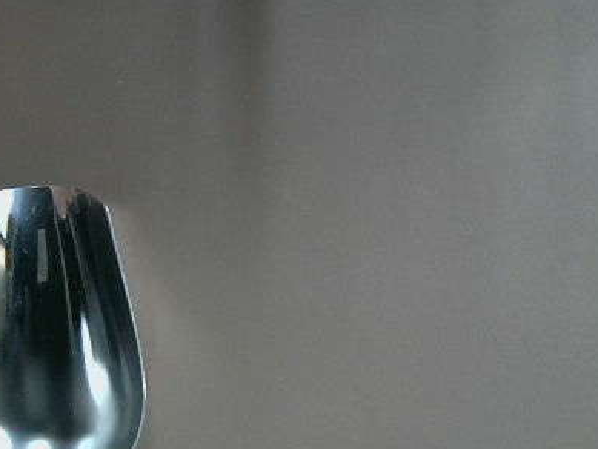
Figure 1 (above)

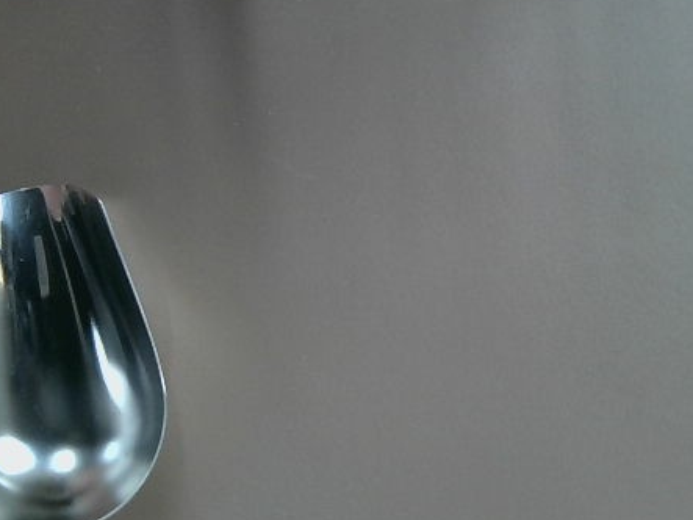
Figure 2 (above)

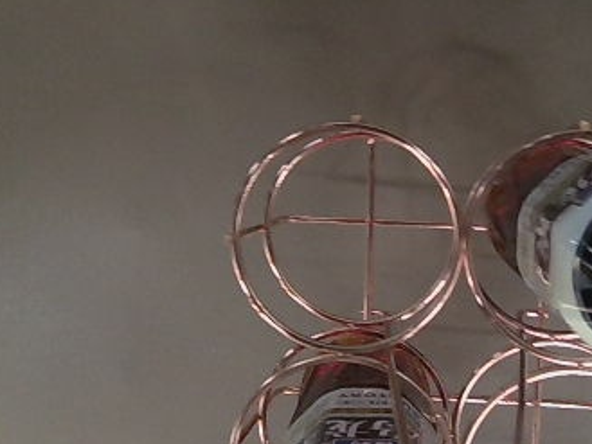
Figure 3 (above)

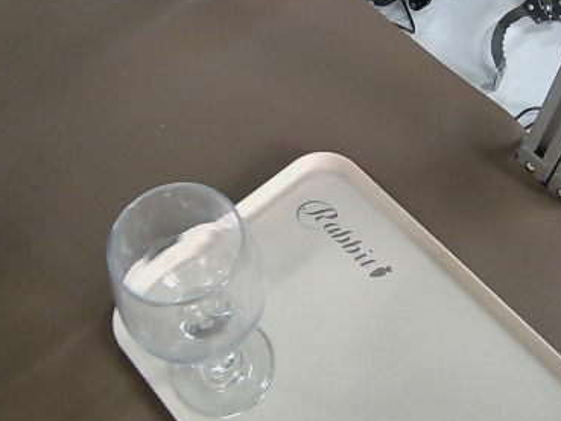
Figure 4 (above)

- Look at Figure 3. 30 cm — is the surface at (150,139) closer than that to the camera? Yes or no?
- No
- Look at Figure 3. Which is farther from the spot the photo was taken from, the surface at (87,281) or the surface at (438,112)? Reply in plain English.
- the surface at (87,281)
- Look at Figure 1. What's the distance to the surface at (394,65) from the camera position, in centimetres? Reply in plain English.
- The camera is 35.1 cm from the surface at (394,65).
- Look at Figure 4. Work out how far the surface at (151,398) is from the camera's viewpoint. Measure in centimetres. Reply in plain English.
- Depth: 49.8 cm.
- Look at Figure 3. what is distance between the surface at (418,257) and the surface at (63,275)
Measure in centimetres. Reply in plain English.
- Best guess: 19.9 cm.
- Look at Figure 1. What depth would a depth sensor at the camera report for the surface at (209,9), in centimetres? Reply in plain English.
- Around 34.4 cm.
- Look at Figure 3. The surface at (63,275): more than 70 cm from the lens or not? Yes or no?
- No
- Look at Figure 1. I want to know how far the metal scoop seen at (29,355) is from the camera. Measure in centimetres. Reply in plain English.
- The metal scoop seen at (29,355) sits about 30.4 cm away.
